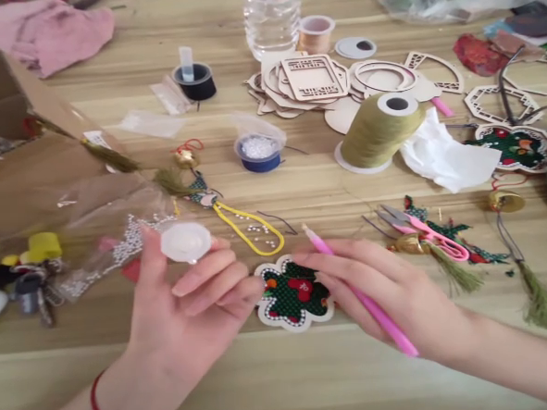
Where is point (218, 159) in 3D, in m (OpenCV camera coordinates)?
(-0.065, -0.071, 0.331)

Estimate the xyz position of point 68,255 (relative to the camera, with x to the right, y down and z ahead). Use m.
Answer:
(-0.208, 0.066, 0.299)

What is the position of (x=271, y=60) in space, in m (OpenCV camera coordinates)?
(-0.003, -0.236, 0.330)

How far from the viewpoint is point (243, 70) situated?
37.1 centimetres

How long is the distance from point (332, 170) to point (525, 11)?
45.4 cm

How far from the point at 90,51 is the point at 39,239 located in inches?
14.14

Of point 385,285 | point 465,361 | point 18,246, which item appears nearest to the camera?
point 385,285

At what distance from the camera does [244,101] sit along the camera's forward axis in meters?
0.358

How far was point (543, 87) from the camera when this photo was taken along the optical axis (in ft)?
1.136

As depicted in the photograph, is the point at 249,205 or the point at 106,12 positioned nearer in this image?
the point at 249,205

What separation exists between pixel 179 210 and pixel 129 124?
0.170m

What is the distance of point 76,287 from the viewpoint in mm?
291

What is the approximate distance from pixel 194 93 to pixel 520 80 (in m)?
0.416

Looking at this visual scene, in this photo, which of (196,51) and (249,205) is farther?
(196,51)

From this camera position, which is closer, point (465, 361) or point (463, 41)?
point (465, 361)

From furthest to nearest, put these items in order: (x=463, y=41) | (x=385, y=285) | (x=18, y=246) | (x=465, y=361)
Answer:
(x=463, y=41) > (x=18, y=246) > (x=465, y=361) > (x=385, y=285)

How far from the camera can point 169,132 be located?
34.6cm

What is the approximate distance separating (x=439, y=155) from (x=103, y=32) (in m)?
0.514

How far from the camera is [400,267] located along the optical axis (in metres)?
0.205

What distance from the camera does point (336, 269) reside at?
0.642ft

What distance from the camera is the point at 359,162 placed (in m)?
0.300

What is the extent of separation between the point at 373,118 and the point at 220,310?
226 millimetres

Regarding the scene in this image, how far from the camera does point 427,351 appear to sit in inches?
7.85
